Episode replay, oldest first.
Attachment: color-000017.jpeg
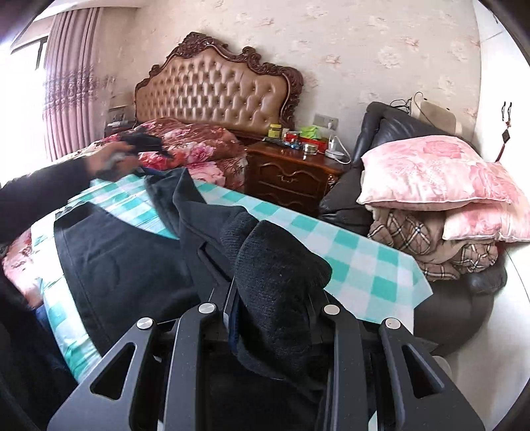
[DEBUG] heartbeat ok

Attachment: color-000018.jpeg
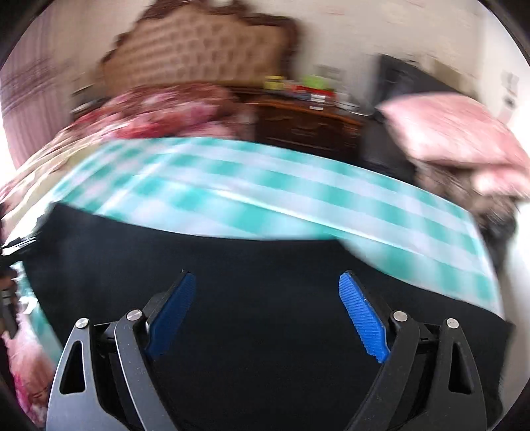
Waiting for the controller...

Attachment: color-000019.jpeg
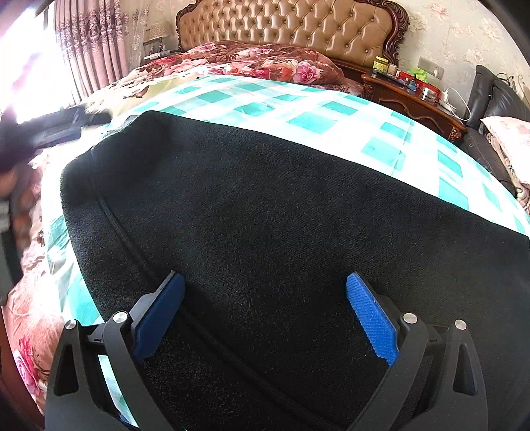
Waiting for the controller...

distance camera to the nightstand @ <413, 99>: 63.3 centimetres
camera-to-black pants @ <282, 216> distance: 14.1 centimetres
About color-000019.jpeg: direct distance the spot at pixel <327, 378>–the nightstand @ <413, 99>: 106.8 centimetres
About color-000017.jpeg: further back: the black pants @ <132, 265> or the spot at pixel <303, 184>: The spot at pixel <303, 184>
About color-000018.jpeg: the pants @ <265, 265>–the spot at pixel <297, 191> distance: 17.1 centimetres
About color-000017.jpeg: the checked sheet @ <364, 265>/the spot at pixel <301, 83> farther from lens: The spot at pixel <301, 83>
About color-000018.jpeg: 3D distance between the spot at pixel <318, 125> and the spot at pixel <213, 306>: 97.2 centimetres
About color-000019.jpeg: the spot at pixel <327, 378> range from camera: 7.6 centimetres
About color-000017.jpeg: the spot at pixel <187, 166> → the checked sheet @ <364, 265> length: 108.5 centimetres
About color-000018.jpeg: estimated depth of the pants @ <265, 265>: 23.8 centimetres
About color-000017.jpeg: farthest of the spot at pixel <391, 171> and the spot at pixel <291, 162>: The spot at pixel <291, 162>
